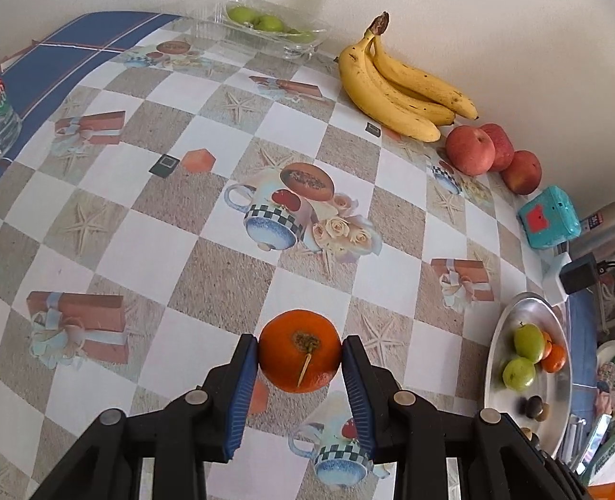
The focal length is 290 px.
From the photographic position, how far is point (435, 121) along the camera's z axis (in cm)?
35.8

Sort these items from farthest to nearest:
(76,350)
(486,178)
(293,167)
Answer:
(486,178)
(293,167)
(76,350)

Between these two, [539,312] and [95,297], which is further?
[539,312]

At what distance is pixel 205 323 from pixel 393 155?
0.271 m

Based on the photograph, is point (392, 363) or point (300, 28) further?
point (300, 28)

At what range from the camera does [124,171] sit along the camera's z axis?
21.9 centimetres

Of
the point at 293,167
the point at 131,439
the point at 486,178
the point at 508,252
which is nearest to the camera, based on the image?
the point at 131,439

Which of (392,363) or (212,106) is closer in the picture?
(392,363)

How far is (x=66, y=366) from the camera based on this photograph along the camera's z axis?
145 mm

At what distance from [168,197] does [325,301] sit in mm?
157

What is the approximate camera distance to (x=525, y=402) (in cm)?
25.4

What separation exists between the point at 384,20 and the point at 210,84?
0.780 ft

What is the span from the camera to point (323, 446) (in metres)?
0.180

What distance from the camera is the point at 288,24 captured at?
1.145 ft

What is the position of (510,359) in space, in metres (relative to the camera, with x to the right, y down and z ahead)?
(0.243, 0.125, 0.269)

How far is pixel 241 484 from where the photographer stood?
0.152 m

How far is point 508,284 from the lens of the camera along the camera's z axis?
311mm

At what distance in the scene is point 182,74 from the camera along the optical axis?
28.4cm

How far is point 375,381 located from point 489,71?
50.1 cm

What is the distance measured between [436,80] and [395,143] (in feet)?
0.428

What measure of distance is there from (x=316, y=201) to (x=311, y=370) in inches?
7.25

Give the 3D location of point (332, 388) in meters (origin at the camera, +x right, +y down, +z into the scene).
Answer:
(0.019, 0.103, 0.203)

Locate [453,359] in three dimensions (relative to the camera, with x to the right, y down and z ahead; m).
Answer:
(0.142, 0.103, 0.245)
